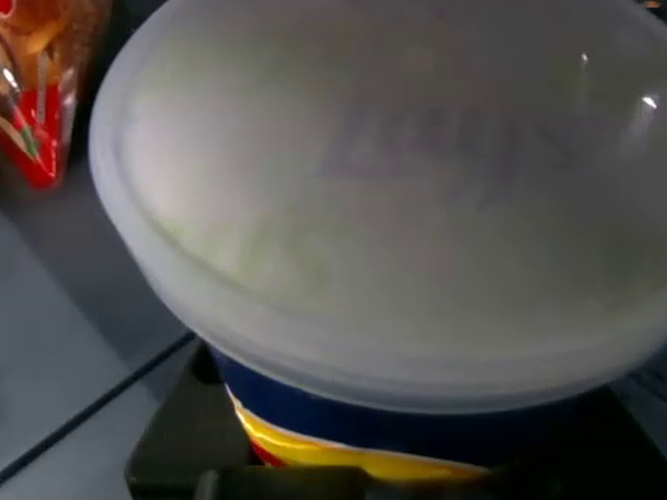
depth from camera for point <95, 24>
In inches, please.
12.6 inches.

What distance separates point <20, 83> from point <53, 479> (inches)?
8.9 inches.

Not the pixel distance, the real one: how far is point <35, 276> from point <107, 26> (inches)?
6.8 inches.

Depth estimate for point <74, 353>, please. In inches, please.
10.5 inches.

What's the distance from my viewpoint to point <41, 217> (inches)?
12.7 inches.

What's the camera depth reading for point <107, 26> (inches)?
13.1 inches.

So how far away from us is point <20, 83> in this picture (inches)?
11.8 inches.

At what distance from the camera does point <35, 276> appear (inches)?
11.6 inches.

